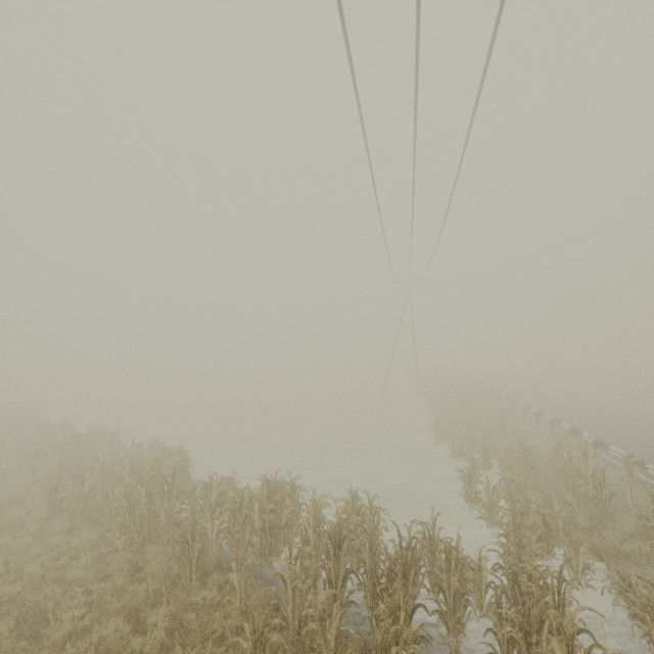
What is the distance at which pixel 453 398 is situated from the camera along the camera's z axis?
25781 millimetres

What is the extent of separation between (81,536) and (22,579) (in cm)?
129

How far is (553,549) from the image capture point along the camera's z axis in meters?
8.41

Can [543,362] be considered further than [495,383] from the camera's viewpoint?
Yes

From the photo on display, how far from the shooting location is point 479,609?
6586 mm

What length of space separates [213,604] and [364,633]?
10.7ft

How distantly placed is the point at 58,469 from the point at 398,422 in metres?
20.6

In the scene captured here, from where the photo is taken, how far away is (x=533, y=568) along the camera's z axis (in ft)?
18.0

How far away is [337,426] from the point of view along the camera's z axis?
2522cm

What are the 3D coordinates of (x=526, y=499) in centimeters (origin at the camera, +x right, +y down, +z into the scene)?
(575, 495, 941)

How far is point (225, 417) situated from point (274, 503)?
2287 centimetres

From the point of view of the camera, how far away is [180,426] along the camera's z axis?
27.0 meters

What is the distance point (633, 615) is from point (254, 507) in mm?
7887

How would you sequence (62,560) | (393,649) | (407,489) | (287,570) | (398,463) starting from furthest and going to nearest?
(398,463) → (407,489) → (62,560) → (287,570) → (393,649)

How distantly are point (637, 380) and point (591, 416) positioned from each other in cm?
1073

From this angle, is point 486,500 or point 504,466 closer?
point 486,500

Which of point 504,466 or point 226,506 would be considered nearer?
point 226,506

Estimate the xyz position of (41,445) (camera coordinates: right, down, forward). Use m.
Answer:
(-13.91, 5.75, 15.93)

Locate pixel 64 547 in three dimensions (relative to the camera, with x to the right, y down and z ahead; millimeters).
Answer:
(-7302, 6135, 9109)

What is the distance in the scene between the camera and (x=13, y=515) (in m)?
11.0

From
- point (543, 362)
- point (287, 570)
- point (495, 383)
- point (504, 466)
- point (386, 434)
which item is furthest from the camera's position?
point (543, 362)
